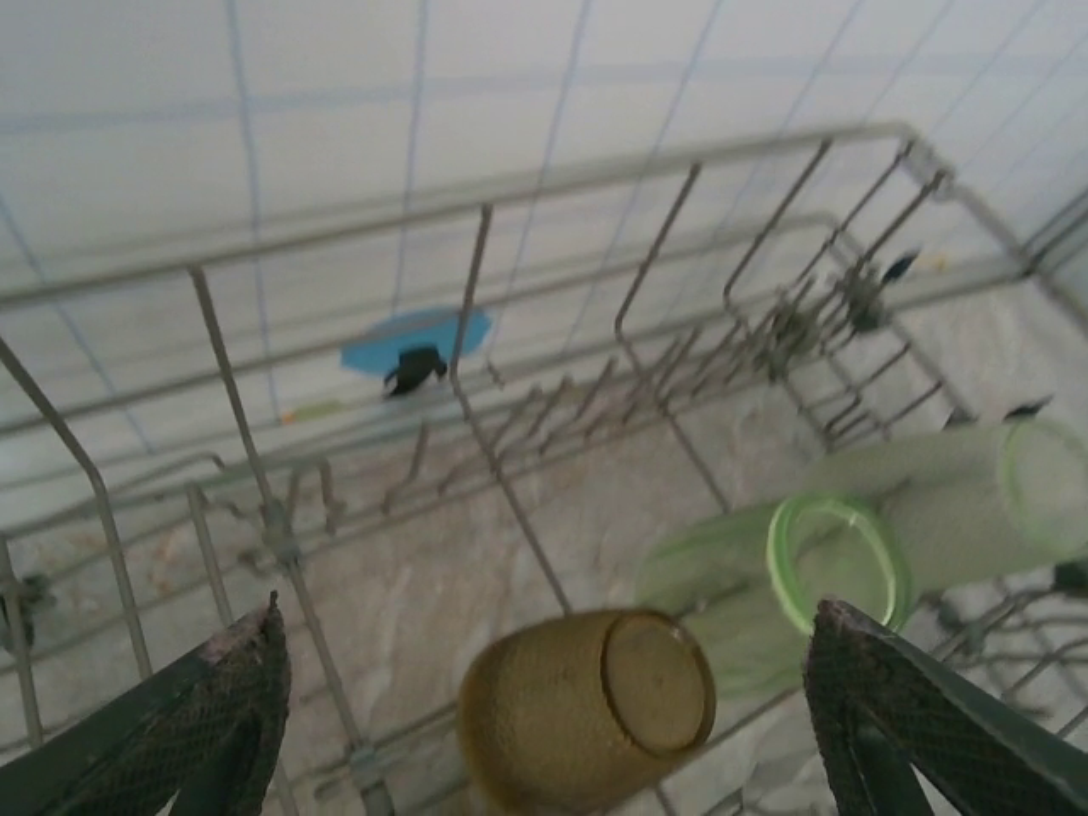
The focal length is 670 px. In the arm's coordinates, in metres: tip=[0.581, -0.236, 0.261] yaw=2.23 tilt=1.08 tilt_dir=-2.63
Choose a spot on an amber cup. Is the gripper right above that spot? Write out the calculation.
Amber cup: at (578, 713)
Spot straight below the gripper: (414, 779)
Error right in the image ≈ 0.040 m
Error up in the image ≈ 0.009 m
Image right, in the arm's axes = (cos(yaw), sin(yaw)) = (cos(2.23), sin(2.23)) = (-0.612, 0.790)
Image up, in the arm's axes = (-sin(yaw), cos(yaw)) = (-0.790, -0.612)
Move = error right × image right + error up × image up = 0.040 × (-0.612, 0.790) + 0.009 × (-0.790, -0.612) = (-0.032, 0.026) m
Target = tip + move = (0.581, -0.236) + (-0.032, 0.026) = (0.549, -0.210) m
Distance to move = √((-0.032)² + 0.026²) = 0.041 m
Lined up (within 0.02 m)? 0.041 ≥ 0.02, so no
